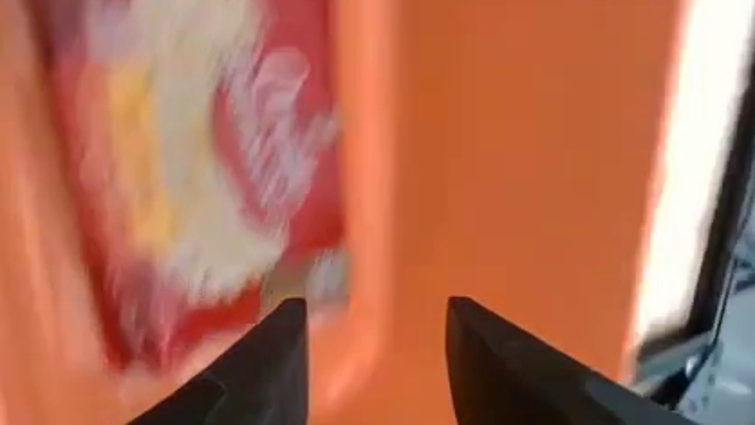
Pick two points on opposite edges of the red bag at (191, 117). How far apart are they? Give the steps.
Physical span ≈ 9.5 cm
Endpoints: (64, 139), (331, 94)
Span in pixels = √((331 − 64)² + (139 − 94)²) = 271 px
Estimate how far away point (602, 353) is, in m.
0.193
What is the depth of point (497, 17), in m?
0.199
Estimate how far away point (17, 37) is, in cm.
16.9
